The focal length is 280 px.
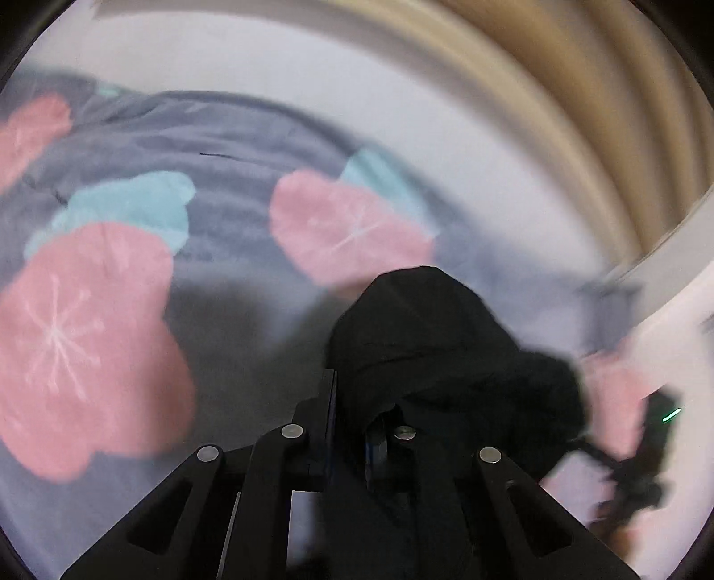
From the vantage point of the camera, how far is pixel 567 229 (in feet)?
1.535

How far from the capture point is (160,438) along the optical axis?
13.4 centimetres

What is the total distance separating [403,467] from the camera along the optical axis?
0.075 m

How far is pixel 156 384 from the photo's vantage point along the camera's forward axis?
0.149 m

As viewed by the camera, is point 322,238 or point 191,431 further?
point 322,238

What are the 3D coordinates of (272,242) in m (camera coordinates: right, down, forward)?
(-0.075, -0.056, 0.246)

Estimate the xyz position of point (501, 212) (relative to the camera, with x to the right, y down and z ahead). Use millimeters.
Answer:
(288, -174, 458)

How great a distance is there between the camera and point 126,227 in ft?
0.573

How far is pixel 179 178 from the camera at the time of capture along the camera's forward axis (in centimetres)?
21.9

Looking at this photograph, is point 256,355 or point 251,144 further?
point 251,144

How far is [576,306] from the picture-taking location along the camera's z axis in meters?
0.548

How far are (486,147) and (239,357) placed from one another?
0.447 metres

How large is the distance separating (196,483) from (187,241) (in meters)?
0.208

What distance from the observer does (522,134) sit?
31.8 cm

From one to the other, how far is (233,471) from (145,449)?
0.131 metres

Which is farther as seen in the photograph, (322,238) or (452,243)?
(452,243)

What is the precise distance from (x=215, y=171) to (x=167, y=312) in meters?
0.163

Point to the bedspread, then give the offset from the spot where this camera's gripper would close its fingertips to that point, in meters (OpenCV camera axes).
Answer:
(188,321), offset (-0.124, -0.021, 0.049)
